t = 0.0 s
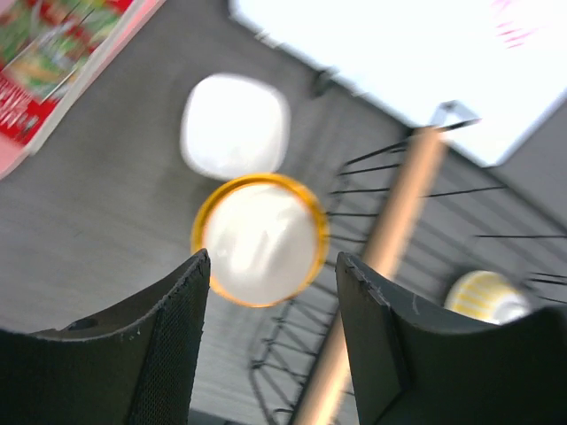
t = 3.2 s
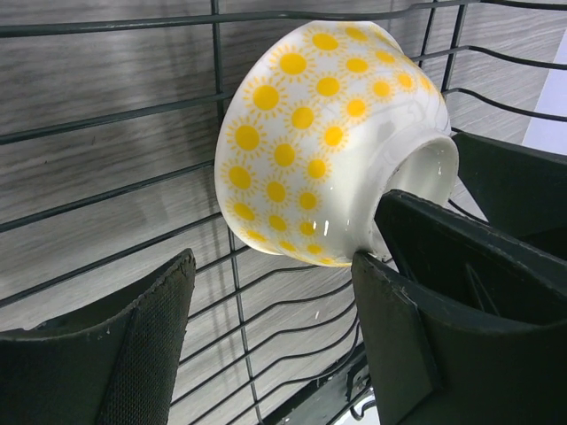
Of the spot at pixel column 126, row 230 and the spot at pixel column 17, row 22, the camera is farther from the spot at pixel column 126, row 230.
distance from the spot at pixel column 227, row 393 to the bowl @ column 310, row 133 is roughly 0.223m
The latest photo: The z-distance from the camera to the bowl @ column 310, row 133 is 0.120m.
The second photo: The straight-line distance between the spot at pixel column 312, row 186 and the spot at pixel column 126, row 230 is 0.087m.
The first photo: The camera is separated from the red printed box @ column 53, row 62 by 0.288m.
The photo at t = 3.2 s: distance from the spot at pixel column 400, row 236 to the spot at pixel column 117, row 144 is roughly 0.113m
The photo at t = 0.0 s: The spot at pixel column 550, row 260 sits 0.548m from the camera.
